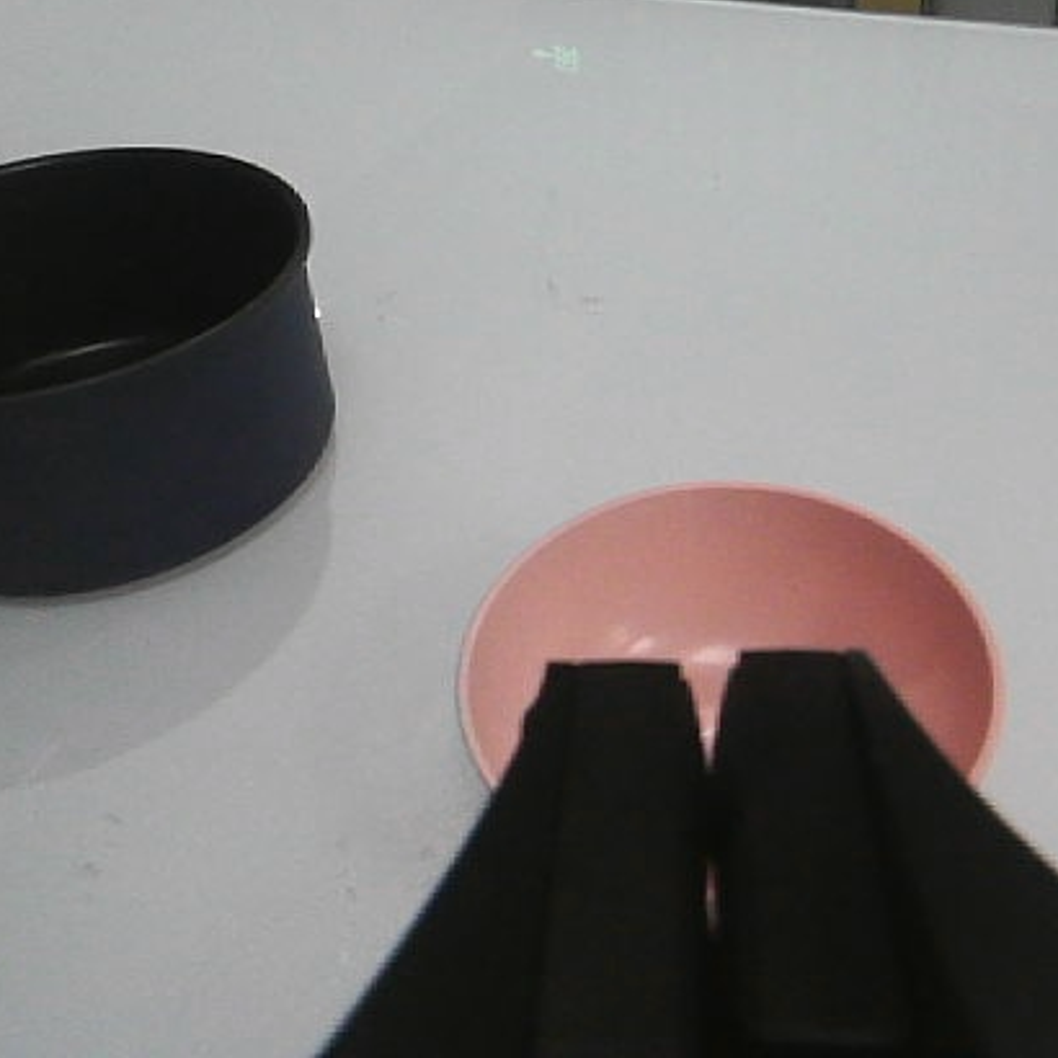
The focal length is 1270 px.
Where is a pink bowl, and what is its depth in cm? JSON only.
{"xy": [690, 574], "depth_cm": 37.3}
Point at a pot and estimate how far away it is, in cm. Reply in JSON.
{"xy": [99, 385], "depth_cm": 36.6}
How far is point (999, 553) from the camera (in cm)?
42.7
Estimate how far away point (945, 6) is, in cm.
115.3
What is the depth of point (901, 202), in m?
0.631
